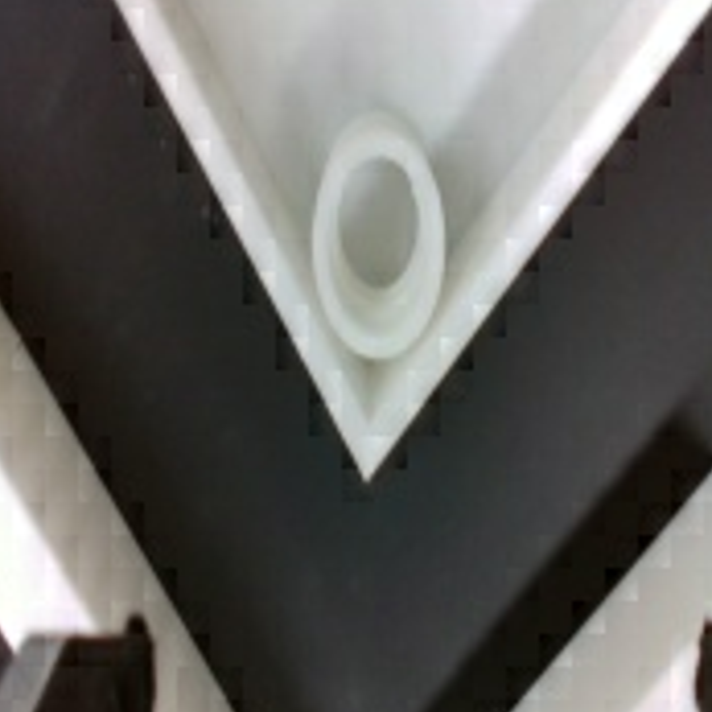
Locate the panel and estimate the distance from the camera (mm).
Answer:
(532, 63), 175 mm

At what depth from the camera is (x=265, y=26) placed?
0.174 metres

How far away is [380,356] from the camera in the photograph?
0.530 ft

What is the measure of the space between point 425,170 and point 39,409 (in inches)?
4.53

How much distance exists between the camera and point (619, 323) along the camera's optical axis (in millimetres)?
190

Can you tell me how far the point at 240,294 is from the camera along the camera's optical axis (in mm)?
189

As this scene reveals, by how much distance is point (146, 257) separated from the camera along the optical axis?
7.36 inches

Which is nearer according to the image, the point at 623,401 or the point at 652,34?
the point at 652,34

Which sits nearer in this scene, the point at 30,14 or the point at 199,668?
the point at 30,14

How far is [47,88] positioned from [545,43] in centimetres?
13.5

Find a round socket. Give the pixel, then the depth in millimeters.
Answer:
(376,228), 184 millimeters

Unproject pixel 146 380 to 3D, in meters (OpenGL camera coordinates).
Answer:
(-0.061, -0.004, -0.193)

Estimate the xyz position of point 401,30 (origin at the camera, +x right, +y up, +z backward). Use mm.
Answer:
(12, 49, -174)

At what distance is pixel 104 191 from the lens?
18.3 cm

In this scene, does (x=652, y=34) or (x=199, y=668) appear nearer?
(x=652, y=34)

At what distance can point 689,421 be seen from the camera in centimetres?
19.6

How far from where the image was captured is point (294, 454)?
0.649 feet

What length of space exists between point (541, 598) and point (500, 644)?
0.016 metres

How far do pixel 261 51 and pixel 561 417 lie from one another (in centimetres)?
10.7
